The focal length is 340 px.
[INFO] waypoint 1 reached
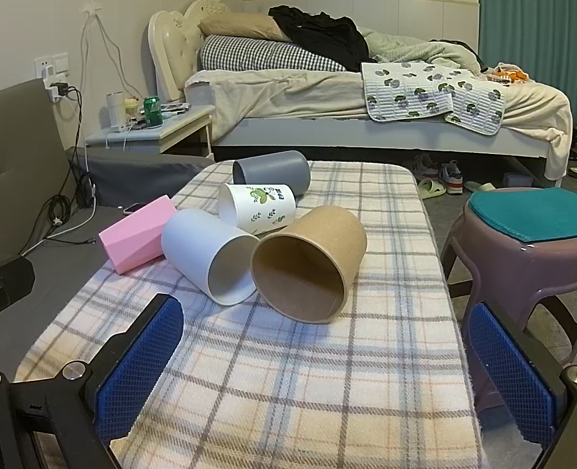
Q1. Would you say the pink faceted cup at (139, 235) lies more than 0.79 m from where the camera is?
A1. Nope

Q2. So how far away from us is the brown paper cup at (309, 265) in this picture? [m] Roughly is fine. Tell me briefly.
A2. 0.36 m from the camera.

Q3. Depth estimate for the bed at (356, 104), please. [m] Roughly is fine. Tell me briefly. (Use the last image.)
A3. It's about 1.44 m away.

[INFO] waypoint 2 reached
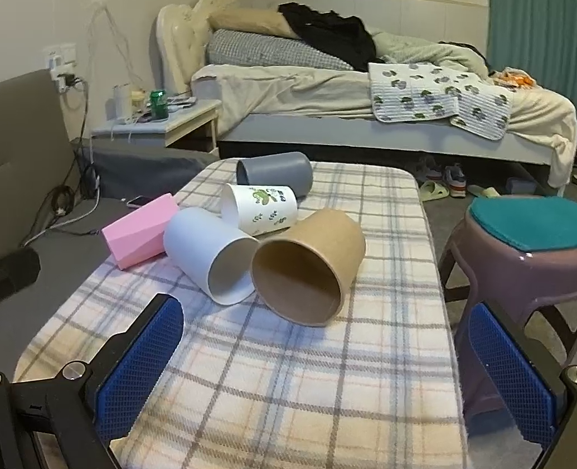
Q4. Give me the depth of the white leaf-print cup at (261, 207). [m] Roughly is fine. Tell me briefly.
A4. It's 0.40 m away.

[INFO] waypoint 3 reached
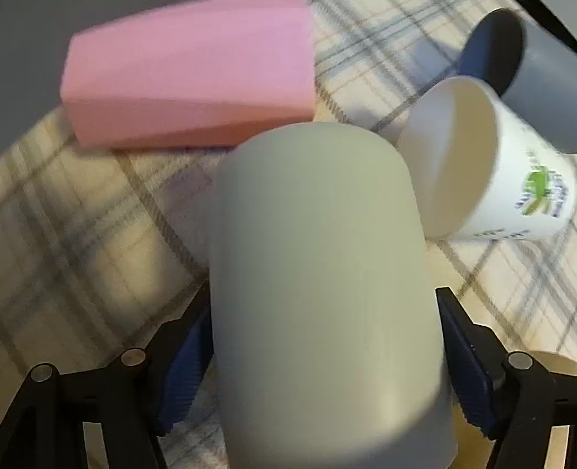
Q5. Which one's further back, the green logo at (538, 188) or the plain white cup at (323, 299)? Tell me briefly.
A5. Farther: the green logo

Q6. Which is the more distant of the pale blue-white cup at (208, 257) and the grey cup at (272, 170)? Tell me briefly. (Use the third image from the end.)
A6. The grey cup, it's more distant.

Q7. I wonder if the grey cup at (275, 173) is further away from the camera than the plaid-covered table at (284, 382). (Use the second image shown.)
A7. Yep

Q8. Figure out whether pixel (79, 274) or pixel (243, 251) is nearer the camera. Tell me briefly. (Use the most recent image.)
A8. Pixel (243, 251).

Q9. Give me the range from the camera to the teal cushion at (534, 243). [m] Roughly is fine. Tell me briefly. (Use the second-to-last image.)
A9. The camera is 0.46 m from the teal cushion at (534, 243).

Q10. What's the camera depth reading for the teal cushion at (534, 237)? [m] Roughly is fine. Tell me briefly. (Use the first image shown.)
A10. It's about 0.44 m away.

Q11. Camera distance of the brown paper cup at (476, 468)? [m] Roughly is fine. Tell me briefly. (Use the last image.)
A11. About 0.08 m.

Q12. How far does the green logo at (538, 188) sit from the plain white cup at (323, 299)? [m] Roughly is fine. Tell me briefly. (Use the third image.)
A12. 0.10 m

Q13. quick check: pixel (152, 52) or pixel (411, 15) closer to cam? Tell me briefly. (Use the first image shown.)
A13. That would be pixel (152, 52).

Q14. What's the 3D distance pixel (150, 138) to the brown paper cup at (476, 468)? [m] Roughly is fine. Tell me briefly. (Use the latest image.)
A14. It's about 0.17 m.

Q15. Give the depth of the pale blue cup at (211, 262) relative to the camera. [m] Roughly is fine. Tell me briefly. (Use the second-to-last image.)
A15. It's about 0.29 m away.

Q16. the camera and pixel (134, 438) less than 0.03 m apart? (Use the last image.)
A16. Nope

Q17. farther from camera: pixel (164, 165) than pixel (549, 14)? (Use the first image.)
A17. Nope

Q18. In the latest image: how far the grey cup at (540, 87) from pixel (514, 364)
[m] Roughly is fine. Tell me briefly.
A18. About 0.15 m apart.

